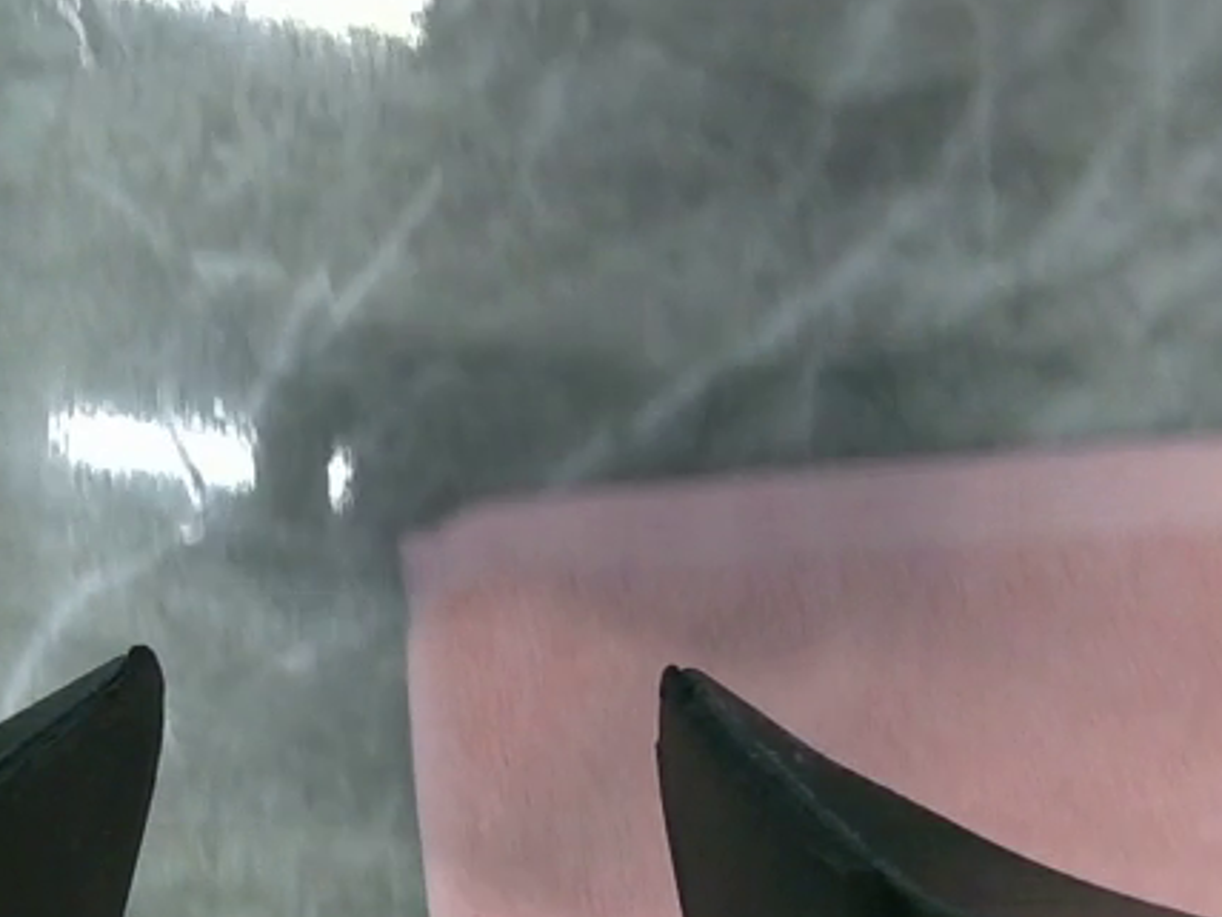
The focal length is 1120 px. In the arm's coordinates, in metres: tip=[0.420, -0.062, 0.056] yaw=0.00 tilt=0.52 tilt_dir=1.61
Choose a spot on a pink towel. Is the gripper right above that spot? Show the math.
Pink towel: pixel (1097, 655)
Spot straight below the gripper: (422, 577)
Error right in the picture ≈ 0.113 m
Error up in the picture ≈ -0.011 m
Picture right, in the arm's axes = (cos(yaw), sin(yaw)) = (cos(0.00), sin(0.00)) = (1.000, 0.000)
Picture up, in the arm's axes = (-sin(yaw), cos(yaw)) = (0.000, 1.000)
Move = error right × picture right + error up × picture up = 0.113 × (1.000, 0.000) + (-0.011) × (0.000, 1.000) = (0.113, -0.011) m
Goal = tip + move = (0.420, -0.062) + (0.113, -0.011) = (0.533, -0.073) m
Distance to move = √(0.113² + (-0.011)²) = 0.114 m
Lined up (within 0.02 m)? 0.114 ≥ 0.02, so no
